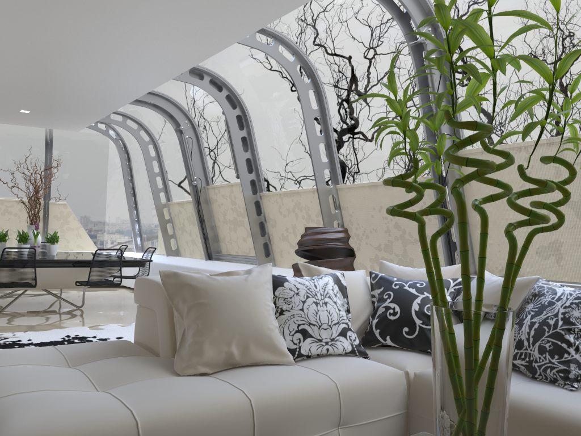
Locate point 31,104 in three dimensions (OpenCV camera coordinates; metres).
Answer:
(-3.69, -1.61, 7.17)

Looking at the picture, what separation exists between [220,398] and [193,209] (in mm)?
6864

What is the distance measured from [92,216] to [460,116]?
8.43 meters

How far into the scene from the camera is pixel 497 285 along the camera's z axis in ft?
8.87

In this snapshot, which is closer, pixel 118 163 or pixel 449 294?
pixel 449 294

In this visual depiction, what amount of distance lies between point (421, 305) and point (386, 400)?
66 cm

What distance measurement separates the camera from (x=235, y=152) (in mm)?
6729

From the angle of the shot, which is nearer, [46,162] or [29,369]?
[29,369]

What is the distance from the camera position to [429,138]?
433cm

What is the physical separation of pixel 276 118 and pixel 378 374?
14.6 ft

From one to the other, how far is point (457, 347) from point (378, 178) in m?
4.18

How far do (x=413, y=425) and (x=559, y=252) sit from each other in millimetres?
2180

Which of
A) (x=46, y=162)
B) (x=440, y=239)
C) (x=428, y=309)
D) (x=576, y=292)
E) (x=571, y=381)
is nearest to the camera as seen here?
(x=571, y=381)

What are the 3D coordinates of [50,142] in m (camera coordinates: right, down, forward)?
(-4.70, -1.48, 9.86)

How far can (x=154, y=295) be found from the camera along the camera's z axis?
2.78 m

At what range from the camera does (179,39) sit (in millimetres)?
4620

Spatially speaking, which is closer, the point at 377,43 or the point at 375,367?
the point at 375,367

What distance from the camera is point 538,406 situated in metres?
2.04

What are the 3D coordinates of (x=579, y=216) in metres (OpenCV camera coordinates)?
(2.13, -0.01, 3.72)

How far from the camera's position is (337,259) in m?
4.53

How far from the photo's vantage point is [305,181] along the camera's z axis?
6.20 meters

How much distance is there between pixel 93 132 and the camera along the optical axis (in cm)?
998

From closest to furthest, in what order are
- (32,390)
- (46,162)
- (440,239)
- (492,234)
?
1. (32,390)
2. (492,234)
3. (440,239)
4. (46,162)
